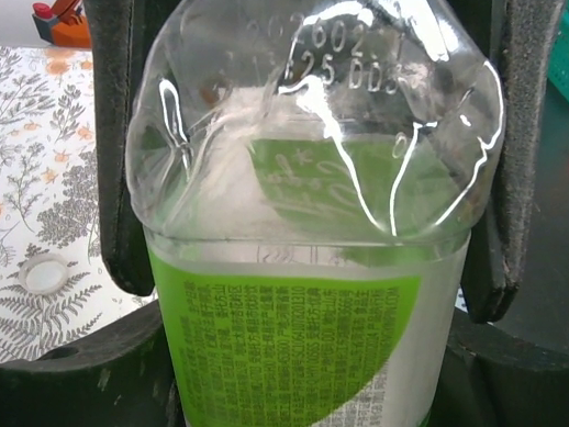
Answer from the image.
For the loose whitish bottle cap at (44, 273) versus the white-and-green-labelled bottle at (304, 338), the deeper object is the loose whitish bottle cap.
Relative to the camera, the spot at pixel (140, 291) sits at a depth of 7.9 cm.
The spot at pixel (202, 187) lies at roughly 6.2 cm from the camera.
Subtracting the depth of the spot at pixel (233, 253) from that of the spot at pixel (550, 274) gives 41.5 cm.
